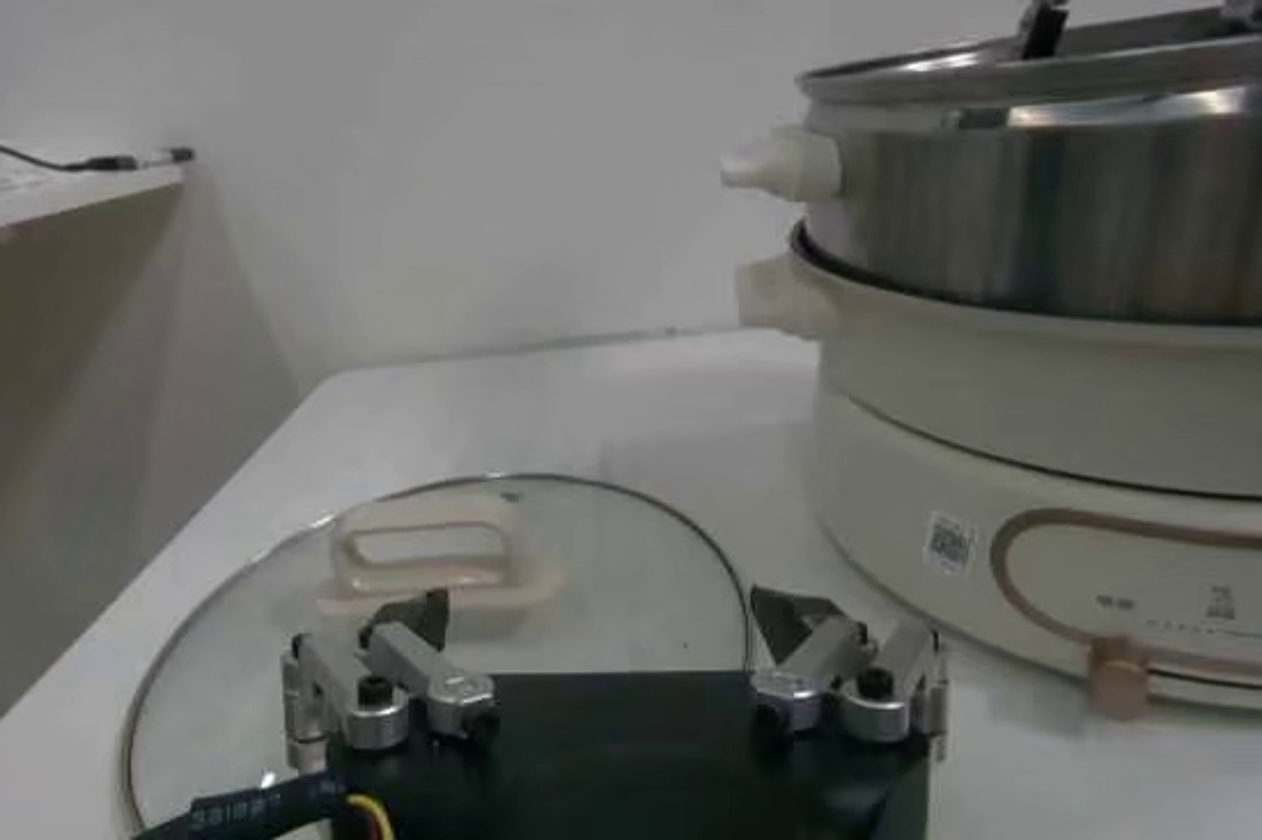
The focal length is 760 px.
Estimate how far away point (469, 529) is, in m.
0.354
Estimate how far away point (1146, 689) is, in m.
0.249
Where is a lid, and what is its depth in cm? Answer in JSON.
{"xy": [643, 609], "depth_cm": 35.4}
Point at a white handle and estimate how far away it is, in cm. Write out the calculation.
Position in the image: (434, 515)
Endpoints: (332, 550), (525, 538)
Size in the image = √((525 - 332)² + (550 - 538)²) = 193 px
True size ≈ 8.6 cm
Depth = focal length × true size / size in the image = 760 × 8.6 / 193 = 33.9 cm
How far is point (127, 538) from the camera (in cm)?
83.2
